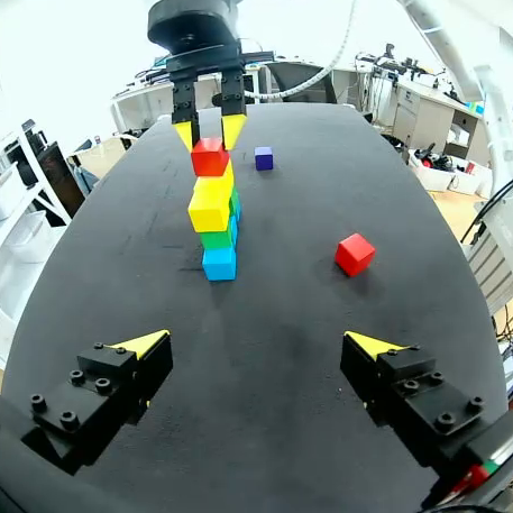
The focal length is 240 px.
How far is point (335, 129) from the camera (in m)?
0.52
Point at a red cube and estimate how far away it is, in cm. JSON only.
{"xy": [355, 252], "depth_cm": 23.2}
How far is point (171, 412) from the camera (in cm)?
16.8
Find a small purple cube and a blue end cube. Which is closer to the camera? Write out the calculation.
Small purple cube: at (263, 153), depth: about 38.0 cm
Blue end cube: at (218, 260), depth: about 23.7 cm
Comparison: 23.7 < 38.0
Closer to the camera: blue end cube
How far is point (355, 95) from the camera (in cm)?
214.5
